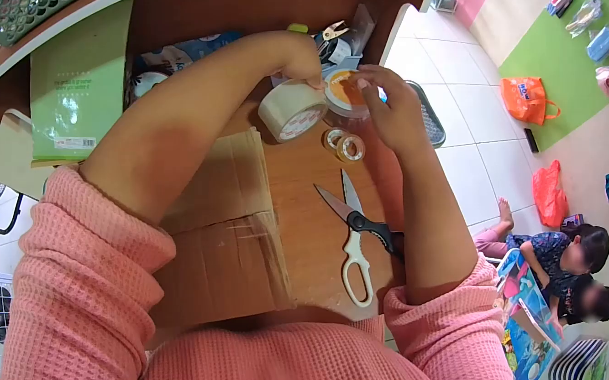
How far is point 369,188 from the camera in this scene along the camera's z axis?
421mm

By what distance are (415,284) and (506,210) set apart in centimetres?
117.9

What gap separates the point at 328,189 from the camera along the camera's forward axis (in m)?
0.419

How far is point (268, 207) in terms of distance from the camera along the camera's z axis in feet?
0.985

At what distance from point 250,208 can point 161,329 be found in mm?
174

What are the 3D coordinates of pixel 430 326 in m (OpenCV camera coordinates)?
(0.155, 0.160, 0.285)

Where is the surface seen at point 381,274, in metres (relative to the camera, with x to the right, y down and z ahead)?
(0.112, 0.119, 0.381)

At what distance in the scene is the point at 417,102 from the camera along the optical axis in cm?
33.6

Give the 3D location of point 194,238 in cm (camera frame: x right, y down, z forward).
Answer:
(-12.0, 5.2, 28.9)

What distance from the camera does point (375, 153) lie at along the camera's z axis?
0.447m

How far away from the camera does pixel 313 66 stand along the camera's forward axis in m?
0.313

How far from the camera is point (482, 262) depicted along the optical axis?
0.298 meters

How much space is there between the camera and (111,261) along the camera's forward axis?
0.144 meters

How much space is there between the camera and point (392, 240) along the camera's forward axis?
394 millimetres

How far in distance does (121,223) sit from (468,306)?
358 millimetres
